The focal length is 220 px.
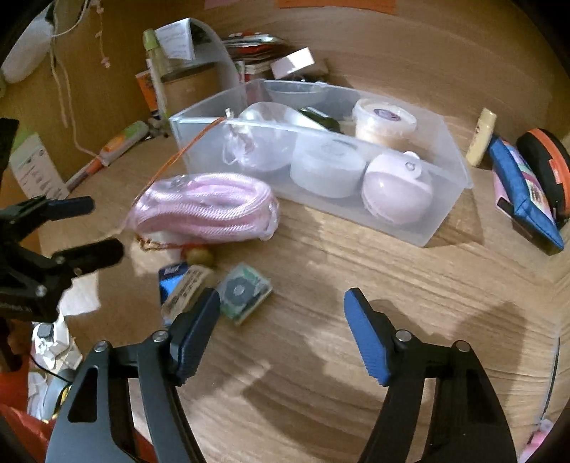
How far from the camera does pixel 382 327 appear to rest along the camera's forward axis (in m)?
0.075

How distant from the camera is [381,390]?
95 millimetres

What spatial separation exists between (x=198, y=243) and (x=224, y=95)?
185mm

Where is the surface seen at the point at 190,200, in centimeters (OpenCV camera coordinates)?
(-6.7, -2.7, 15.2)

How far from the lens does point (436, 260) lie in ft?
0.484

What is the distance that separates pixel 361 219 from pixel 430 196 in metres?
0.062

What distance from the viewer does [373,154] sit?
12.2cm

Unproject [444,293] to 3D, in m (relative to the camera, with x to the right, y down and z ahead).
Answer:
(0.123, 0.043, 0.129)

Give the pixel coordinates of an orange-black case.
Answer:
[545,156]

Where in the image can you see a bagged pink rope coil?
[203, 206]

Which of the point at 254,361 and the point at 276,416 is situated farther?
the point at 254,361

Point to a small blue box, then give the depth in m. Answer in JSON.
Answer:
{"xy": [172, 279], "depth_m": 0.136}

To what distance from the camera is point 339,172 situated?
0.483 feet

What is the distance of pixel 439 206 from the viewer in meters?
0.123

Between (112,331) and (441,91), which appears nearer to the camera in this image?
(112,331)

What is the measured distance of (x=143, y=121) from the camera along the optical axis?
14.31 inches

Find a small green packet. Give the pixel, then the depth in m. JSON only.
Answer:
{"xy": [244, 292], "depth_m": 0.130}

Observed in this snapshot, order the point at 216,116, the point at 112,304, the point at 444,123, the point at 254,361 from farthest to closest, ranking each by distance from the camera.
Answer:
the point at 216,116, the point at 444,123, the point at 112,304, the point at 254,361

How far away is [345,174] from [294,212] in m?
0.059

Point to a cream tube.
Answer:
(481, 142)

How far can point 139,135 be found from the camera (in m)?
0.325

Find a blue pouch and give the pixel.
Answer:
(523,196)

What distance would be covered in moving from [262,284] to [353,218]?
94 mm
